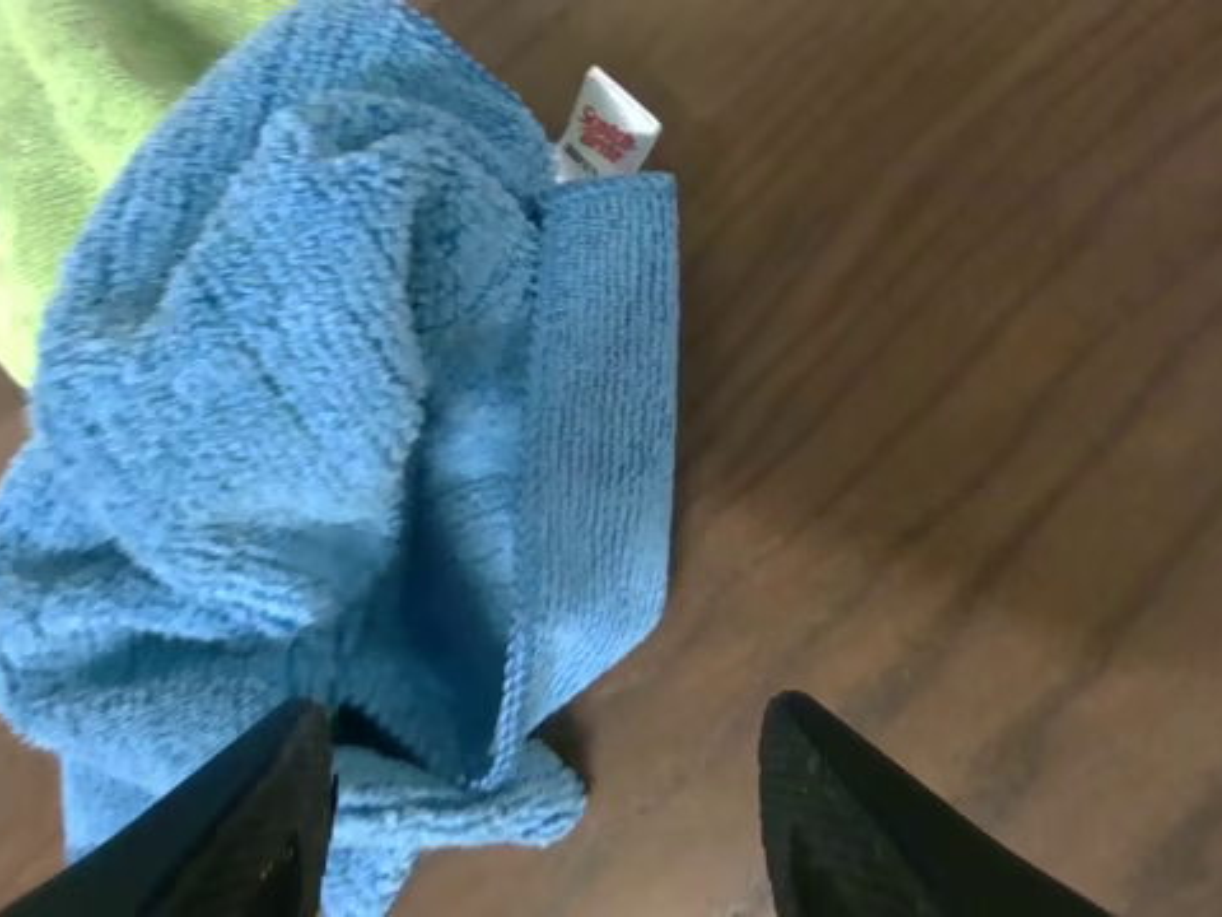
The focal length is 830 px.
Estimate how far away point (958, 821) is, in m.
0.06
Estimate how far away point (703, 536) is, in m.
0.16
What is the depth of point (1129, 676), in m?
0.13
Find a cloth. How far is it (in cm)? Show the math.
Location: (329, 508)
Edge pixels: (42, 366), (664, 569)
Apparent size = sqrt((664 - 42)**2 + (569 - 366)**2) = 654 px
True size ~ 10.6 cm
Distance from the camera = focal length * true size / apparent size = 830 * 10.6 / 654 = 13.5 cm
